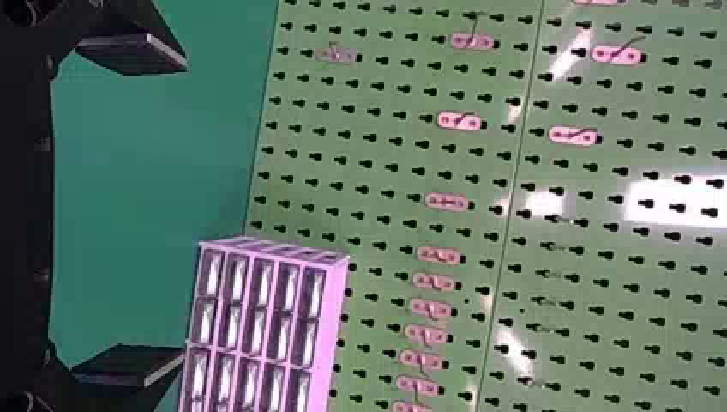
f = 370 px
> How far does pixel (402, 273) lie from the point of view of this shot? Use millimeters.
714 millimeters
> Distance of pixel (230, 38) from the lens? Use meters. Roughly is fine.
0.59 meters
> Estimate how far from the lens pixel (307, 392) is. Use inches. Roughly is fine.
22 inches
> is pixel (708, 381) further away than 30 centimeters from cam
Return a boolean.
true
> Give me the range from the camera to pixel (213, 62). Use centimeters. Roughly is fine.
55 centimeters
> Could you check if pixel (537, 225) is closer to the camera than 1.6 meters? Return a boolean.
true
